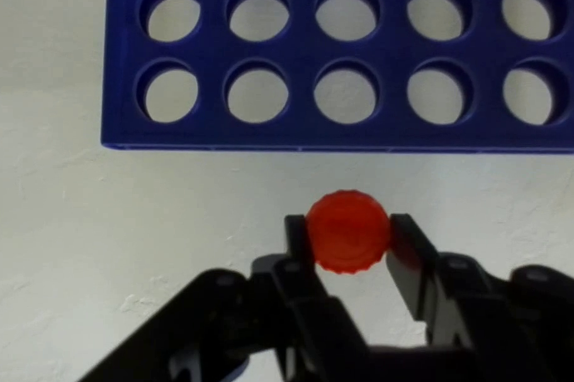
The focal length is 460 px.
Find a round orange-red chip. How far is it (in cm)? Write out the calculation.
Location: (347, 216)
Endpoints: (339, 191), (359, 270)
Size in the image = sqrt((359 - 339)^2 + (270 - 191)^2) = 81 px
Real size: about 2.8 cm
Distance from the camera = focal length * real size / size in the image = 460 * 2.8 / 81 = 15.9 cm
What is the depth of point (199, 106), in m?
0.178
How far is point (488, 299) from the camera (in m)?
0.103
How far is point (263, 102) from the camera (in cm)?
32.6
